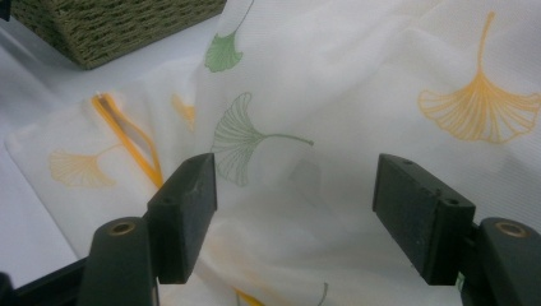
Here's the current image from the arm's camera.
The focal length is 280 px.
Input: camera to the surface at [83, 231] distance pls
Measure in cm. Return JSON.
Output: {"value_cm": 19.4}
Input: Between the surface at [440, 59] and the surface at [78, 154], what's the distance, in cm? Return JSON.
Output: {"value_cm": 27.6}
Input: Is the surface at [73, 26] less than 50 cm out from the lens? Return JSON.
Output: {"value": true}
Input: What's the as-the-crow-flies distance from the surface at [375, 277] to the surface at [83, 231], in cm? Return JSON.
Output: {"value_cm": 19.9}
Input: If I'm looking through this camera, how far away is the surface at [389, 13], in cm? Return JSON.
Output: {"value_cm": 16.4}
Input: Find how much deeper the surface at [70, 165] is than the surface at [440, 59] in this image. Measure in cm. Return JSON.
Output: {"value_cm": 7.8}
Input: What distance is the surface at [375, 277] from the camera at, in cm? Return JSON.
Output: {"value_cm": 16.8}
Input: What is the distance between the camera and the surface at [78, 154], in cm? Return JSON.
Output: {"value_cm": 23.5}
